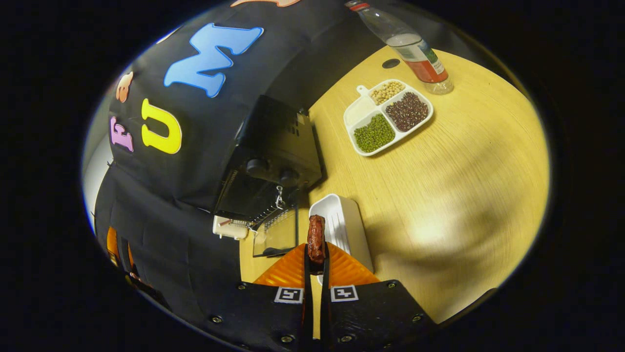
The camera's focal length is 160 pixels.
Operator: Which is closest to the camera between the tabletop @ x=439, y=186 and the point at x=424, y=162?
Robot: The tabletop @ x=439, y=186
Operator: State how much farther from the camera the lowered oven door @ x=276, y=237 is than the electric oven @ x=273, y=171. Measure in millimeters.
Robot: 155 mm
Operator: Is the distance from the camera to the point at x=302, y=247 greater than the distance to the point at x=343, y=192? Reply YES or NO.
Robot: NO
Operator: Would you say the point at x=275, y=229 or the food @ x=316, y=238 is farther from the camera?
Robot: The point at x=275, y=229
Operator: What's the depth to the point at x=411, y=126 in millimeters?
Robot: 174 mm
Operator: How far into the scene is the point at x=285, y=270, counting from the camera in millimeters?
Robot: 87 mm
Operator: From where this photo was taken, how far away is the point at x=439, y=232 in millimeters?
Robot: 120 mm
